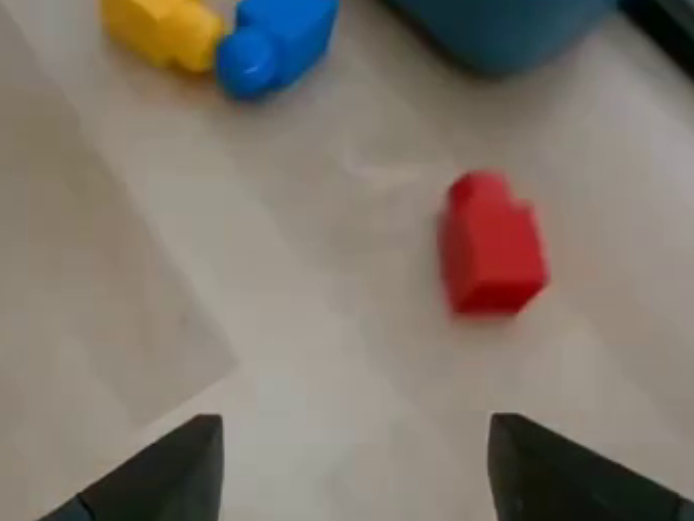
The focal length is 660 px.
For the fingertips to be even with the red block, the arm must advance 16.1 cm.
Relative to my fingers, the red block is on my right.
